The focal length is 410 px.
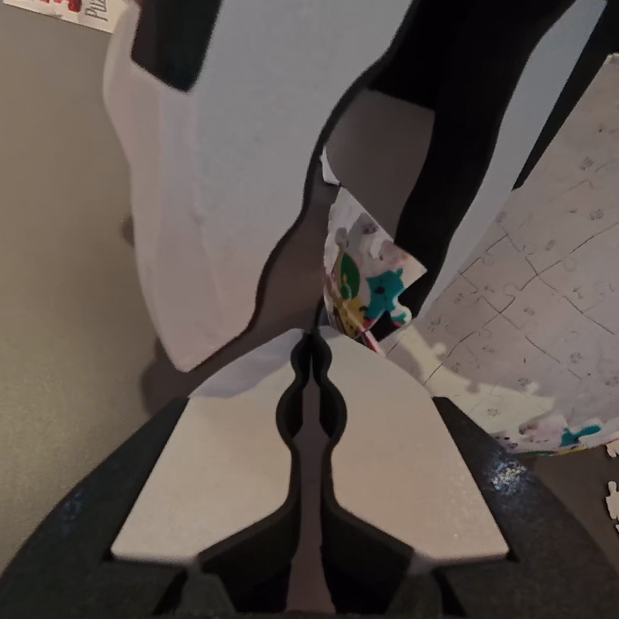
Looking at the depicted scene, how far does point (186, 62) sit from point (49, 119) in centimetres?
17.7

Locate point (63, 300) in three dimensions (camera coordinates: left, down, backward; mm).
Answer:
(89, -2, -153)

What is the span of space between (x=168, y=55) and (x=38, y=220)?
0.143 metres

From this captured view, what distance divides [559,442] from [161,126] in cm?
12.8

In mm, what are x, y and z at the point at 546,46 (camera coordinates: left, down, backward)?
(-46, -50, -87)

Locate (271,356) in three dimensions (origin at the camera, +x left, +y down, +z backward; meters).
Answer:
(0.010, 0.013, -0.109)

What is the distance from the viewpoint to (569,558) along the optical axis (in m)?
0.057

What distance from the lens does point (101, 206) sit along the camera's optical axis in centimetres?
18.0

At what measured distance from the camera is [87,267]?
0.163 meters

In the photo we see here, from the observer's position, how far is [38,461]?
0.123 m

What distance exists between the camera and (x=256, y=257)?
0.072 metres

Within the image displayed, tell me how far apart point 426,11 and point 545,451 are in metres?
0.123

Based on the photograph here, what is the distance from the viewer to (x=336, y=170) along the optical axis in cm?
14.3

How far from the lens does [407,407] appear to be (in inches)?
3.54

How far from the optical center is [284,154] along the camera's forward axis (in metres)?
0.065

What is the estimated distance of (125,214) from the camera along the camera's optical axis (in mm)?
183
